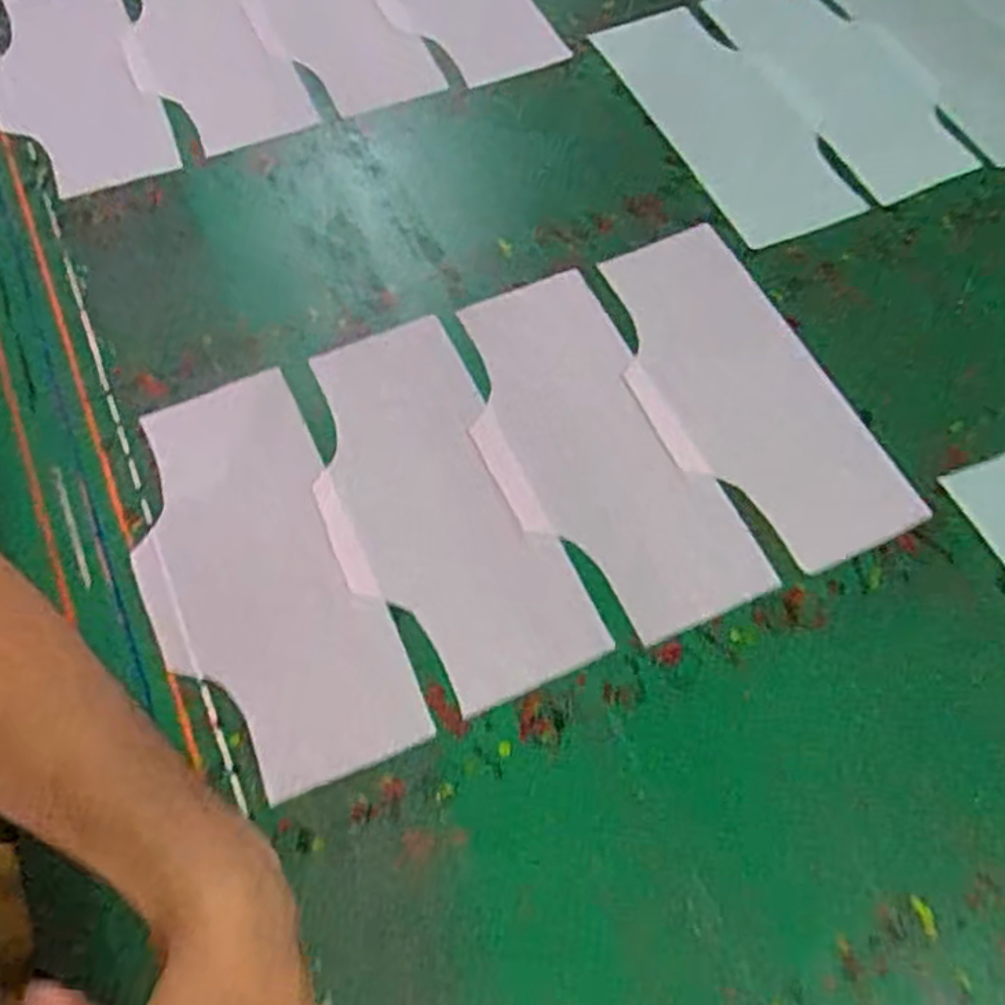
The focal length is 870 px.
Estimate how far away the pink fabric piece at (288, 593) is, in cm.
56.5
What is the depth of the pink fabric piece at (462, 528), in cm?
58.9
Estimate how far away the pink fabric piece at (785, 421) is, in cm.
63.7
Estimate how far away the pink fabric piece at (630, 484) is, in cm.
61.6
